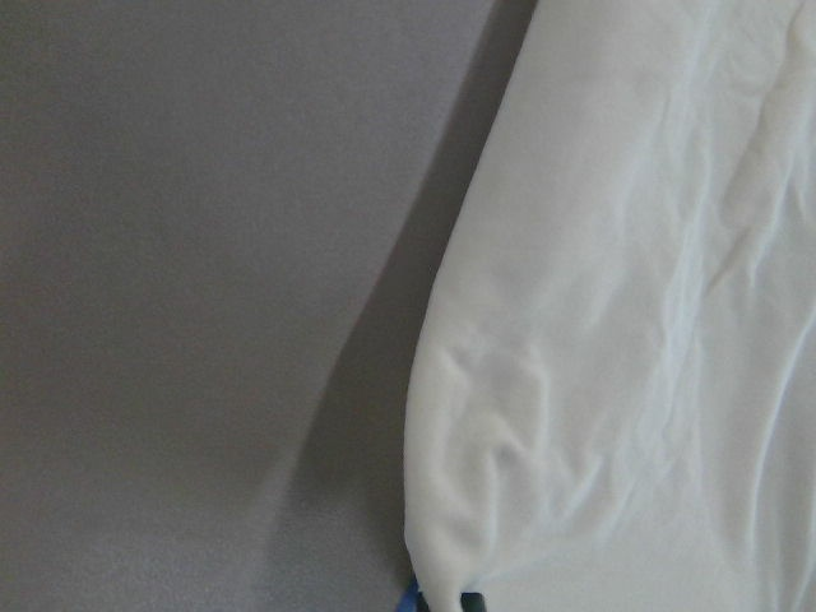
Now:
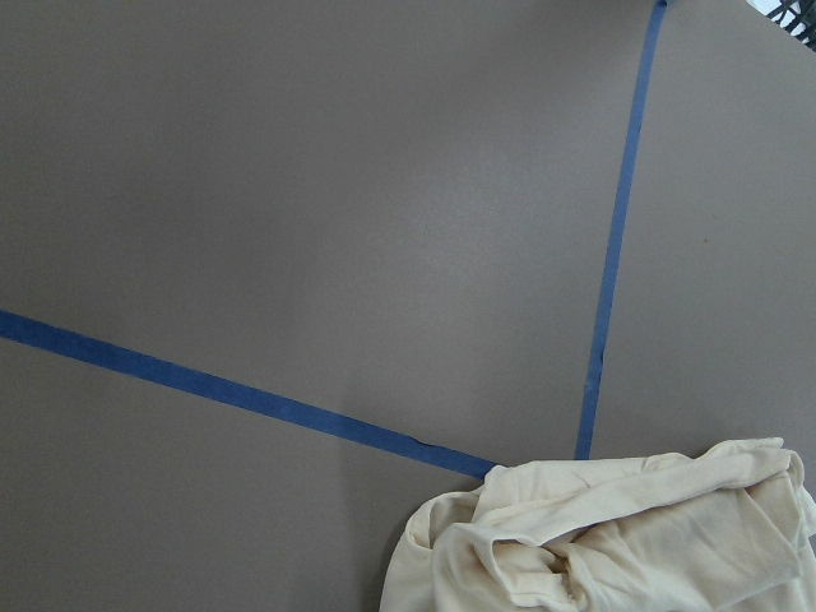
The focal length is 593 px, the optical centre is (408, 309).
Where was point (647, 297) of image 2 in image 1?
out of view
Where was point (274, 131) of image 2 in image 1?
out of view
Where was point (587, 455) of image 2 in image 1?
out of view
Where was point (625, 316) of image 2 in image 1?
out of view
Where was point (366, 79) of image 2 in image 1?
out of view
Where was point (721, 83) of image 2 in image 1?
out of view
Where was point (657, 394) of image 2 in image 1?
out of view
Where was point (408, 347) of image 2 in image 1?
out of view
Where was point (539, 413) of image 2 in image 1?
out of view
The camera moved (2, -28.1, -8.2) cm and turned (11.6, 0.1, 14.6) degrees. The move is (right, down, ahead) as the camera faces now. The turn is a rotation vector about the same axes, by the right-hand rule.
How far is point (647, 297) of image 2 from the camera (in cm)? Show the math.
Match in image 1: out of view, so can't triangulate
Depth ≈ 36.7 cm
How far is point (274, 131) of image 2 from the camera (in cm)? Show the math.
Match in image 1: out of view, so can't triangulate
Depth ≈ 28.8 cm
